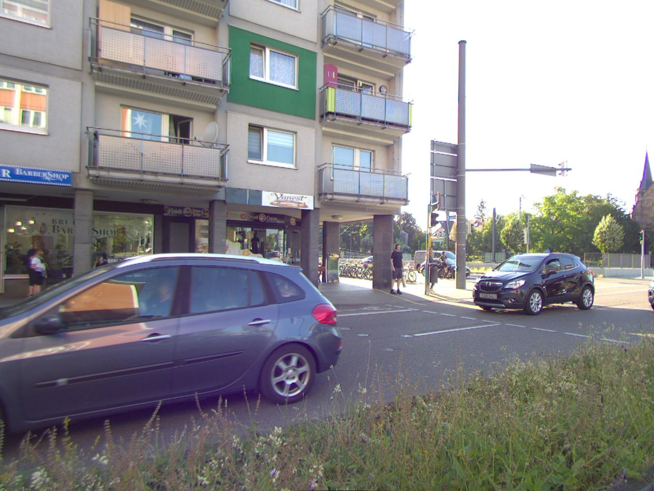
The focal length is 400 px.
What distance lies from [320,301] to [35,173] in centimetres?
1043

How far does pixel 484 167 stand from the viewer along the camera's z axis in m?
20.1

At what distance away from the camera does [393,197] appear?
15938mm

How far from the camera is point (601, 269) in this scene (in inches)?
1173

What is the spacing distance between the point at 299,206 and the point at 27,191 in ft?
29.1

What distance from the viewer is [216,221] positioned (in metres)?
13.7

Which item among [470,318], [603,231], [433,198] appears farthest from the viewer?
[603,231]

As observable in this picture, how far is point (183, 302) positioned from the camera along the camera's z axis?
4148mm

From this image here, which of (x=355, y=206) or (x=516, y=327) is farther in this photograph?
(x=355, y=206)

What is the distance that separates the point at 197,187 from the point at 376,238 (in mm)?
7730

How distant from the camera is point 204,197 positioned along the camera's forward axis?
46.1 ft

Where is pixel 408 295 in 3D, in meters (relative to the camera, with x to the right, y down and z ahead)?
(2.99, 1.74, 14.58)

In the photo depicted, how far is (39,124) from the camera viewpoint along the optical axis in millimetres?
11638

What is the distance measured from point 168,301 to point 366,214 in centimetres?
1528

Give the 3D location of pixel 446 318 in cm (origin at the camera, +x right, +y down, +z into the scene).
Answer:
(286, 166, 945)

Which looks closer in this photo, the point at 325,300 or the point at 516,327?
the point at 325,300

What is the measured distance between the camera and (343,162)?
1506 cm

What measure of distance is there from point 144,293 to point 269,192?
35.1ft

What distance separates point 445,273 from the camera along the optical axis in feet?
94.1

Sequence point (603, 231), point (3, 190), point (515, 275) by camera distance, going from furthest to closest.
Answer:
point (603, 231)
point (3, 190)
point (515, 275)

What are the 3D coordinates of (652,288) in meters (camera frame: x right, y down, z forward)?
(9.25, 1.17, 11.00)

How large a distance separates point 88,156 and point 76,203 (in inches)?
52.1

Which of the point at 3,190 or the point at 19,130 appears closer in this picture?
the point at 19,130
